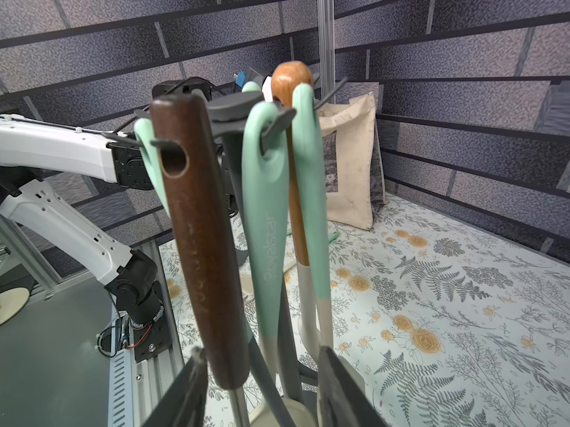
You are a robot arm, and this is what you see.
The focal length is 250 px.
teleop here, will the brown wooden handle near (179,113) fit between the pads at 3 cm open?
Yep

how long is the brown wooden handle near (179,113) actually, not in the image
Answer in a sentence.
I make the brown wooden handle near (179,113) about 11.6 cm.

